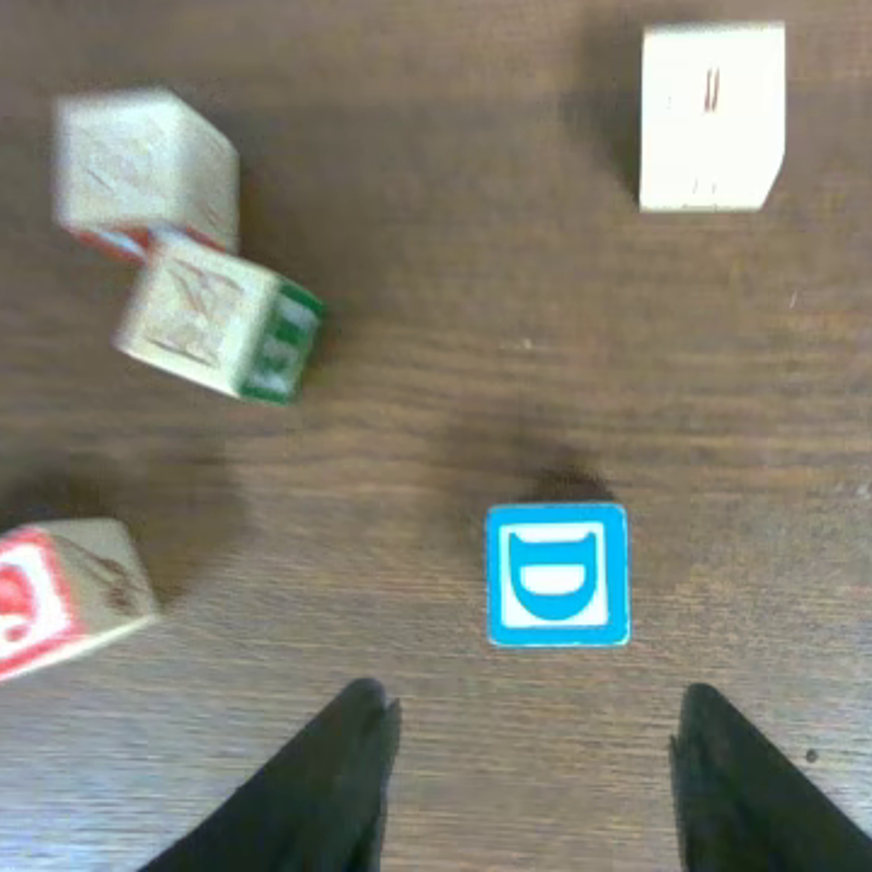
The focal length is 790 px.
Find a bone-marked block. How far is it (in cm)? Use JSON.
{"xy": [144, 158], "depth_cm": 18.7}
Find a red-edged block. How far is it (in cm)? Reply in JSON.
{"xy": [47, 589], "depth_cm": 18.3}
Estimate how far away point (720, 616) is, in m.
0.195
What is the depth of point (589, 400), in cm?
20.3
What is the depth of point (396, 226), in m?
0.212
